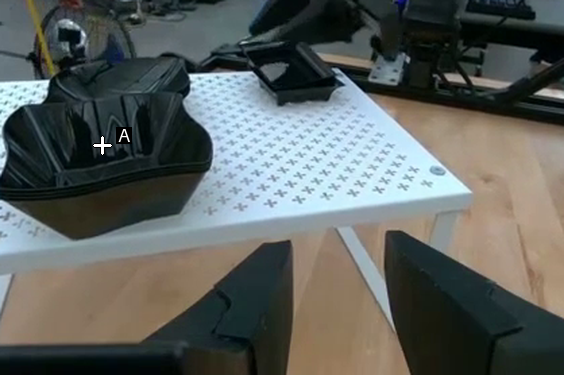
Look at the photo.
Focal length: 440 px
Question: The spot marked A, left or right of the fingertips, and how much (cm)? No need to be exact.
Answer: 11 to the left

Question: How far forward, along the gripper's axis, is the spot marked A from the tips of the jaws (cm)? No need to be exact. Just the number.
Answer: 13

